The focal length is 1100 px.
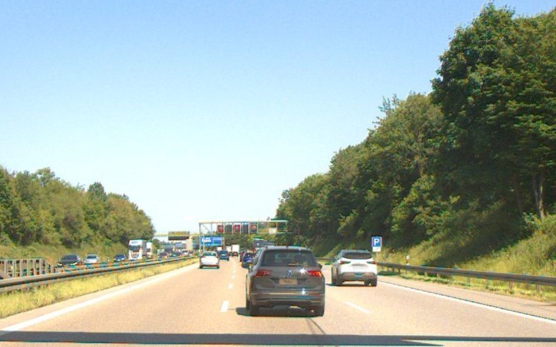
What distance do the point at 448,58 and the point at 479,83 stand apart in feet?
16.9

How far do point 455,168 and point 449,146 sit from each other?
3564mm

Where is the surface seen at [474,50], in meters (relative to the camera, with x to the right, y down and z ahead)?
(12.39, -7.40, 70.58)

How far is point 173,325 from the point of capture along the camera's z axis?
22559mm

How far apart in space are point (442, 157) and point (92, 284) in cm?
3619

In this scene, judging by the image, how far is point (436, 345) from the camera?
18192mm

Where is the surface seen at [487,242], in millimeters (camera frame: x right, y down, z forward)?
(13939, 4437, 73508)

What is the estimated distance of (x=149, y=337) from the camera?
19389 millimetres

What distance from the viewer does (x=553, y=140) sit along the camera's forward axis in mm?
66229

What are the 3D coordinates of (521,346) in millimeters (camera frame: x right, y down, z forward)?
(4039, 2740, 18197)

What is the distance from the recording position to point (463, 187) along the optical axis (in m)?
70.7

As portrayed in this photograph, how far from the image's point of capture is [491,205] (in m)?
73.5

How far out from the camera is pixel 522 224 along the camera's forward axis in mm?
67394

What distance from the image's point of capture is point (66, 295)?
32.9 meters

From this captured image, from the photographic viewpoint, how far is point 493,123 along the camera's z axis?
70.3 meters

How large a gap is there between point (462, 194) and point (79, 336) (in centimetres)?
5735
